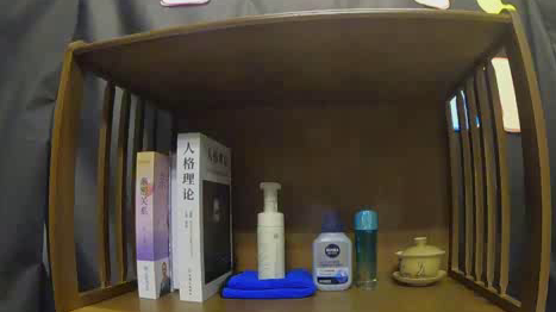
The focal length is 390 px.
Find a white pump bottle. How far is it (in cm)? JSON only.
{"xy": [269, 219], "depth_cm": 61.6}
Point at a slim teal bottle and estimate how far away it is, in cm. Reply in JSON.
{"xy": [364, 222], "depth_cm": 60.6}
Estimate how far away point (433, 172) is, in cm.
70.2
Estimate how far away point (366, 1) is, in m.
1.32
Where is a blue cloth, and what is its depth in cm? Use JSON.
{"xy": [297, 285], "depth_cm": 55.6}
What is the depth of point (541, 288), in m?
0.33
